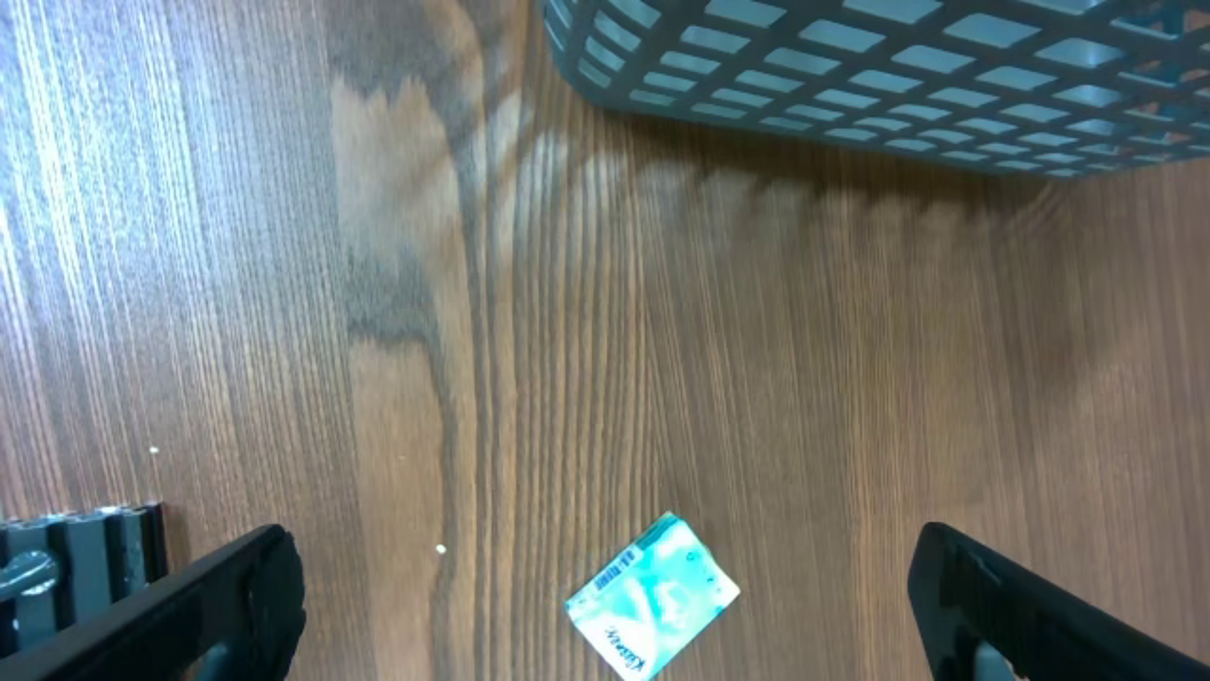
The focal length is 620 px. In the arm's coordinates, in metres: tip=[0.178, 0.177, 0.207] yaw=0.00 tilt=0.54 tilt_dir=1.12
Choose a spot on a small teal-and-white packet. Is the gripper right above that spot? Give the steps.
Small teal-and-white packet: at (653, 596)
Spot straight below the gripper: (490, 417)
Offset right in the picture ≈ 0.081 m
Offset up in the picture ≈ -0.088 m
Picture right, in the arm's axes = (cos(yaw), sin(yaw)) = (cos(0.00), sin(0.00)) = (1.000, 0.000)
Picture up, in the arm's axes = (-sin(yaw), cos(yaw)) = (0.000, 1.000)
Move = offset right × picture right + offset up × picture up = 0.081 × (1.000, 0.000) + (-0.088) × (0.000, 1.000) = (0.081, -0.088) m
Target = tip + move = (0.178, 0.177) + (0.081, -0.088) = (0.259, 0.089) m
Length of the move = √(0.081² + (-0.088)²) = 0.120 m
Lined up (within 0.02 m)? 0.120 ≥ 0.02, so no
